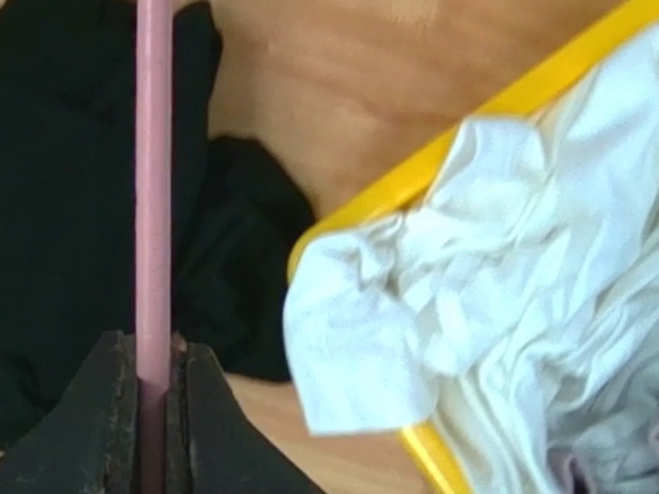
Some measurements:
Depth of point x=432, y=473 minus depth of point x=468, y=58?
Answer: -0.058 m.
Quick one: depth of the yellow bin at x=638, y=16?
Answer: 0.340 m.
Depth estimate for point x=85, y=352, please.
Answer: 0.339 m.
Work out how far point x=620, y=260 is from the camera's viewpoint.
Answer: 0.326 m.
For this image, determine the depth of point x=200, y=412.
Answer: 0.104 m.
